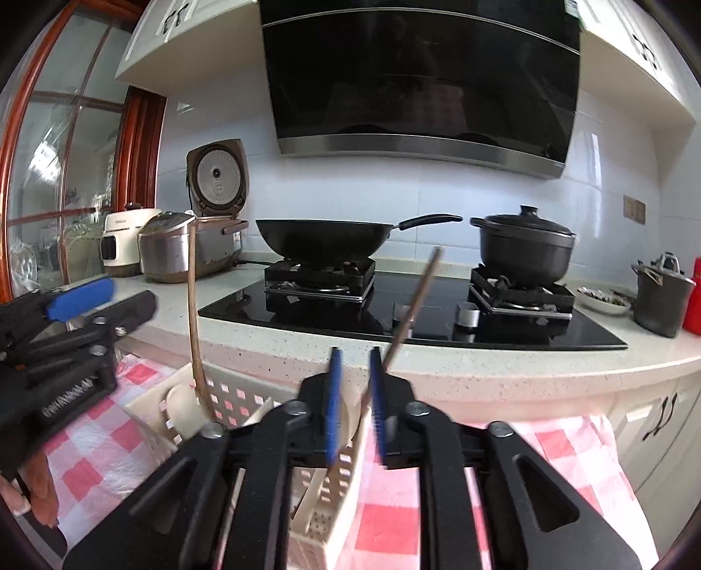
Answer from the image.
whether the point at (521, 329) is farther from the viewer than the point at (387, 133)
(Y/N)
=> N
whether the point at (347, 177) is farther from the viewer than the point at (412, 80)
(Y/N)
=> Y
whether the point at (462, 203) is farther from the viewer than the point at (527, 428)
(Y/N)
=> Y
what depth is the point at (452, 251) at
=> 0.829 meters
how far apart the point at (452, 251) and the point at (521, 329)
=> 0.470 meters
